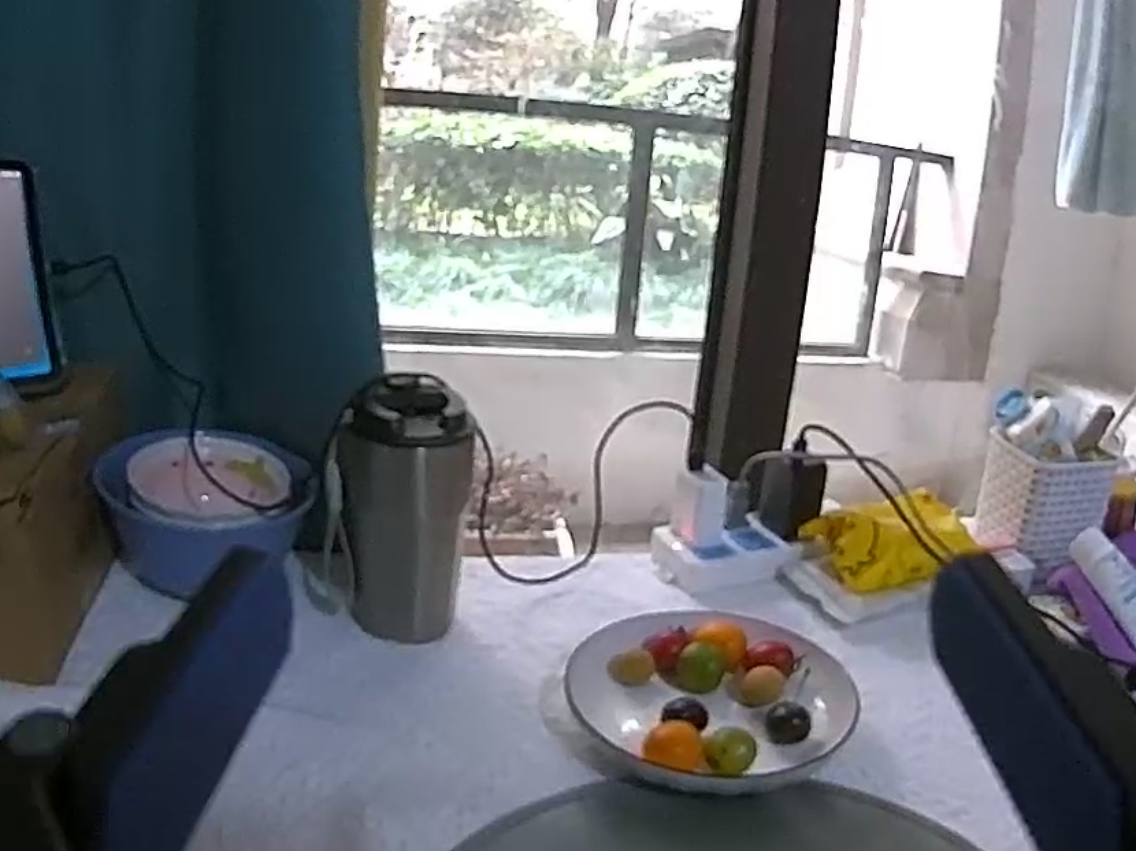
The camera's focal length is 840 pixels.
<question>Tell me whether the blue bowl at pixel column 196, row 519 is left or right of the steel tumbler in the image.</question>
<answer>Left.</answer>
<question>When the steel tumbler is moved to the white bowl at pixel column 823, row 743, does it go right or left in the photo?</question>
<answer>Right.</answer>
<question>Is the white bowl at pixel column 823, row 743 located up or down from the steel tumbler, as seen in the picture?</question>
<answer>Down.</answer>
<question>Is the steel tumbler too wide for fingers limited to a 20cm opening?</question>
<answer>Nope.</answer>
<question>Compared with the white bowl at pixel column 823, row 743, is the blue bowl at pixel column 196, row 519 down or up in the picture?</question>
<answer>Up.</answer>
